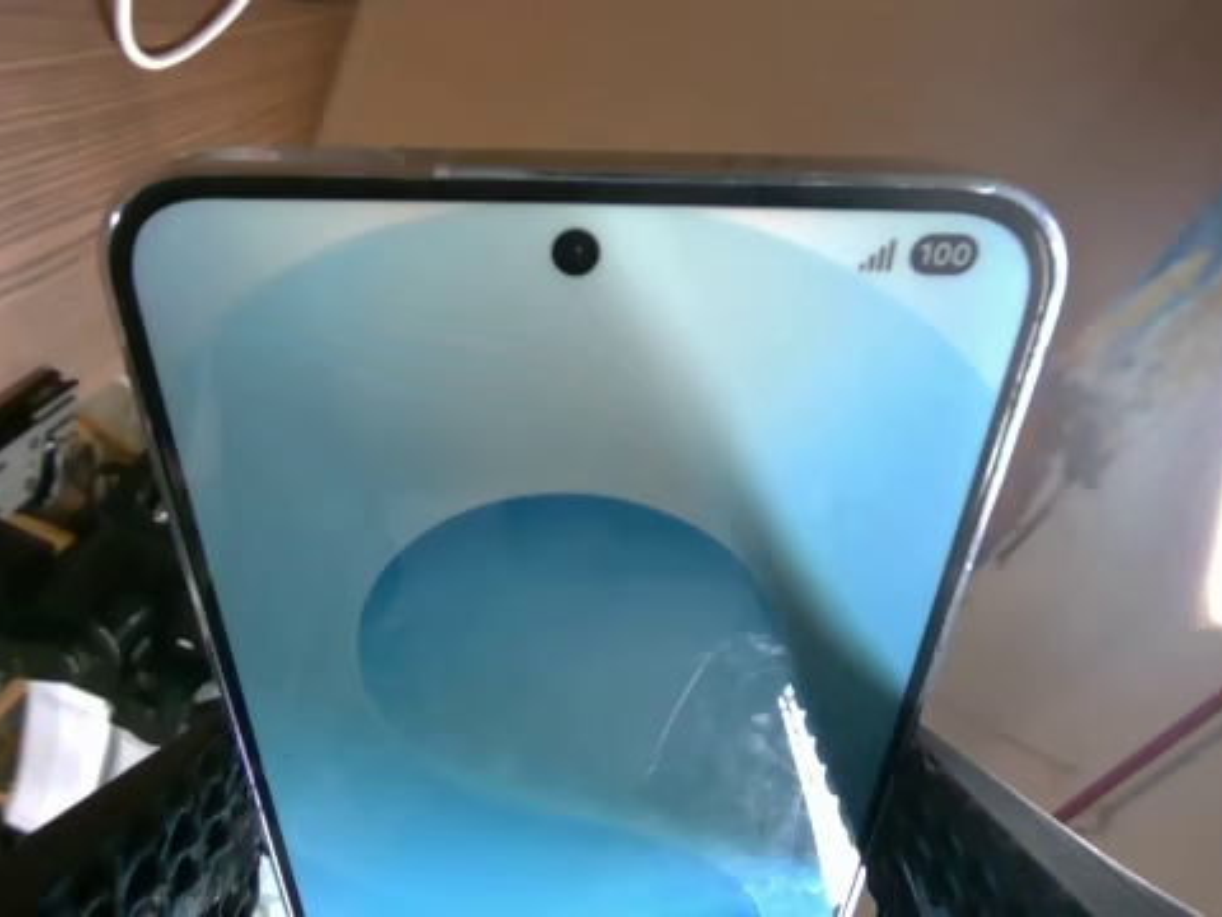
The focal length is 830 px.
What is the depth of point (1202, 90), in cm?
72.7
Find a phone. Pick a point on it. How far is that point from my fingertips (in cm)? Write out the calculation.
Where the fingertips would meet: pixel (561, 752), depth ≈ 9.5 cm
Phone: pixel (581, 411), depth ≈ 7.1 cm
Ahead = object depth − fingertip depth = 7.1 − 9.5 = -2.4 cm
Right of the fingertips ≈ 0.2 cm
Down from the fingertips ≈ -3.8 cm
Straight-line distance = √(ahead² + right² + down²) = √((-2.4)² + 0.2² + (-3.8)²) = 4.5 cm
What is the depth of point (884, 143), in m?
0.783
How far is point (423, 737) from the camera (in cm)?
8.8
